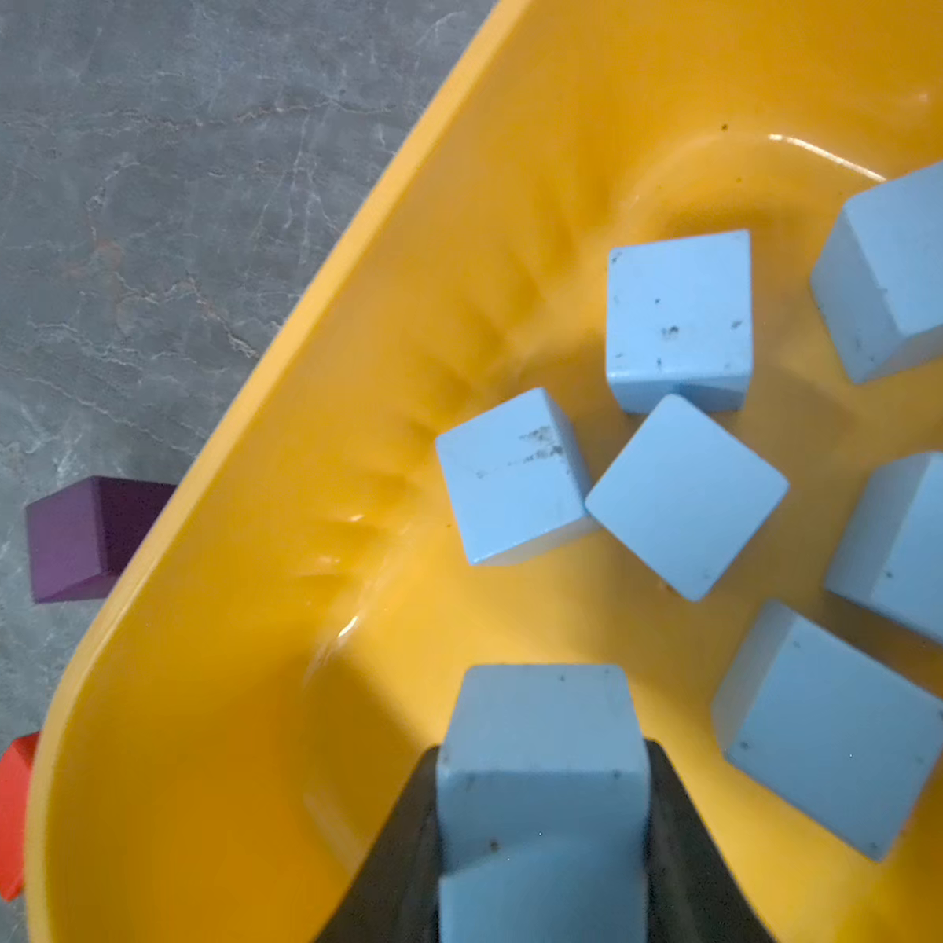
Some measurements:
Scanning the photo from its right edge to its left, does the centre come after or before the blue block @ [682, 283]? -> after
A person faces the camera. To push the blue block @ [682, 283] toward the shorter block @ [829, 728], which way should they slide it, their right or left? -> left
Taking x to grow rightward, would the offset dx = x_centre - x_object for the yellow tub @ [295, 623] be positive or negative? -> positive
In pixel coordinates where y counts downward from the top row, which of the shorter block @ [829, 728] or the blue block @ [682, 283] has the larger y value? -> the shorter block
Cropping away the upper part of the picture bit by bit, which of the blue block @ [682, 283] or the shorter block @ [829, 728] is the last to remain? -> the shorter block
